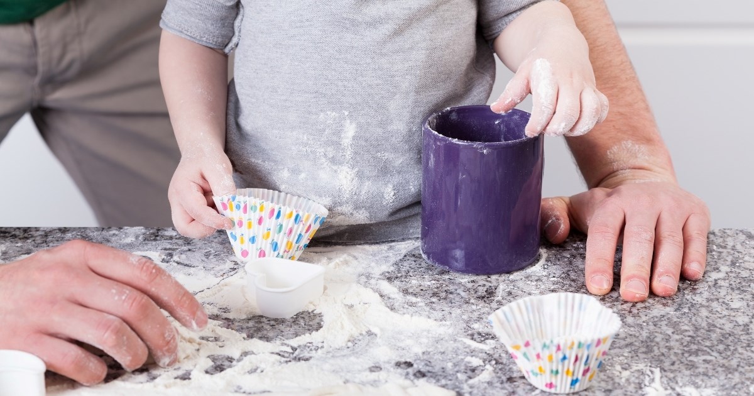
**Question:** What size is the purple measuring cup at pixel (480, 190) along its longest edge?
a: 0.11 metres
b: 0.03 metres
c: 0.05 metres
d: 0.08 metres
**Answer:** a

**Question:** The white plastic measuring cup at pixel (283, 285) width? Round it.
**Answer:** 0.05 metres

**Question:** Quick one: is the paper baking cup at pixel (557, 338) under 0.03 metres wide?
a: No
b: Yes
**Answer:** a

**Question:** Estimate the purple measuring cup at pixel (480, 190)'s real width, not how big it looks in the image.
a: 0.08 metres
b: 0.05 metres
**Answer:** a

**Question:** What's the as-the-crow-flies distance from the paper baking cup at pixel (557, 338) to the purple measuring cup at pixel (480, 190)?
a: 0.09 metres
b: 0.14 metres
**Answer:** b

